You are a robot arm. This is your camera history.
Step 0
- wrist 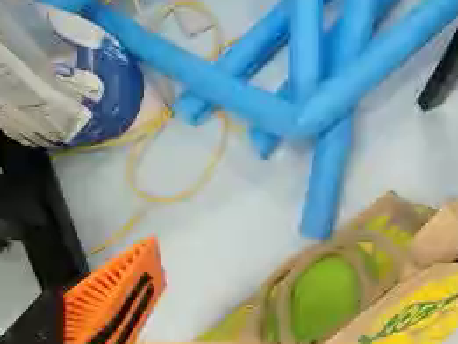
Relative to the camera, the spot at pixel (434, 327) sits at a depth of 53.0cm.
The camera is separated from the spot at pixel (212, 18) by 89.3cm.
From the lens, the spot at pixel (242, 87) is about 66.9cm away.
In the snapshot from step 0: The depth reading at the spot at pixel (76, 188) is 85.9cm.
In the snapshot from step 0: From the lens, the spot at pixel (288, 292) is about 60.6cm away.
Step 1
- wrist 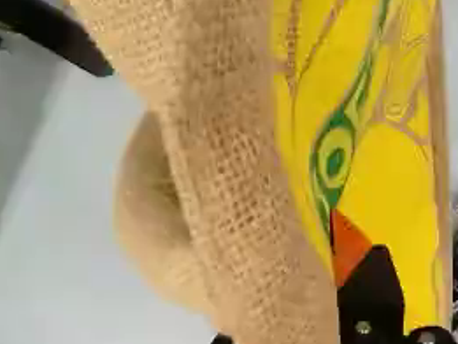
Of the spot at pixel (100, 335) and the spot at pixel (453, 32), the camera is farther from the spot at pixel (100, 335).
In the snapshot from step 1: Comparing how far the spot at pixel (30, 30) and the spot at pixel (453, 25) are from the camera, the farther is the spot at pixel (30, 30).
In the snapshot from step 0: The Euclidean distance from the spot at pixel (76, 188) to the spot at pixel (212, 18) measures 42.4cm.
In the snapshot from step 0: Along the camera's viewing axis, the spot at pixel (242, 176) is 78.7cm out.
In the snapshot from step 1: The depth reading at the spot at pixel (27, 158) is 104.6cm.
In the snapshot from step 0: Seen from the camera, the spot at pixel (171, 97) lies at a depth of 85.0cm.
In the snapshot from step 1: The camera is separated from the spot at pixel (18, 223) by 111.0cm.
